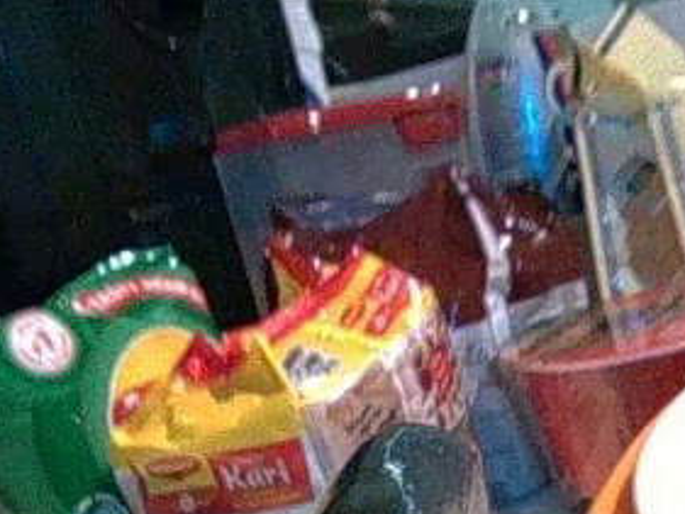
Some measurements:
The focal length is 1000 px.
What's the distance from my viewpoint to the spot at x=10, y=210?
I'd estimate 0.485 m.

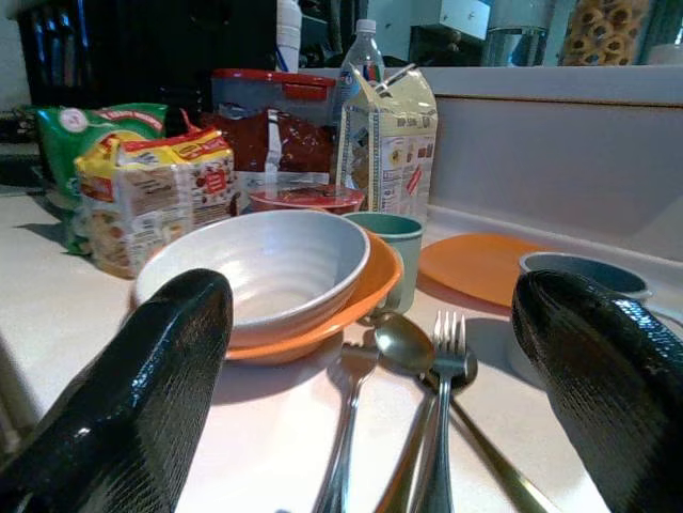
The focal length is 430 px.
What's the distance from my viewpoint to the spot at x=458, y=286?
I'd estimate 0.437 m.

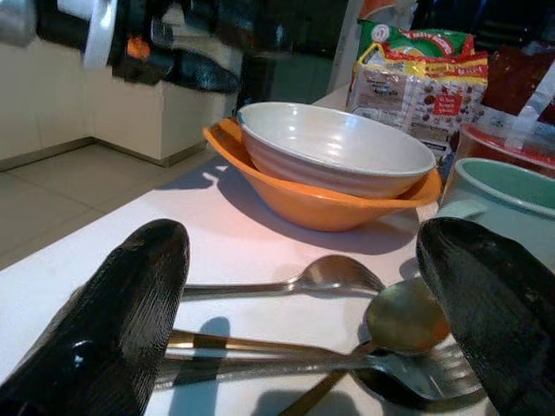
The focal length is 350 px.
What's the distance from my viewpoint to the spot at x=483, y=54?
I'd estimate 0.396 m.

